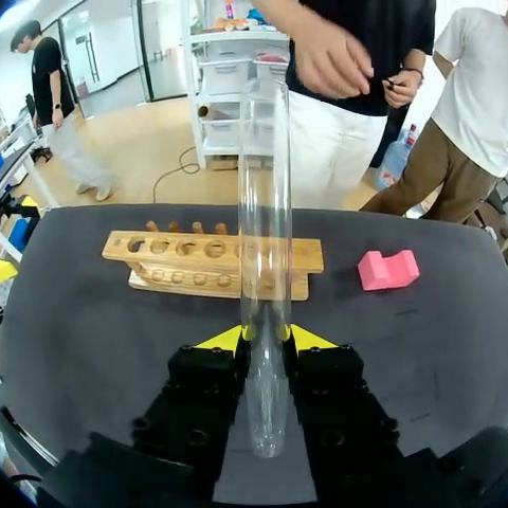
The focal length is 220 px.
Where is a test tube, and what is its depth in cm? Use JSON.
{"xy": [264, 217], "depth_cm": 9.2}
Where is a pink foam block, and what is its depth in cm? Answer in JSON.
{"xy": [382, 272], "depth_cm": 26.6}
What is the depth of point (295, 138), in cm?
61.0
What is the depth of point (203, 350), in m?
0.08
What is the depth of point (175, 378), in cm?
6.6
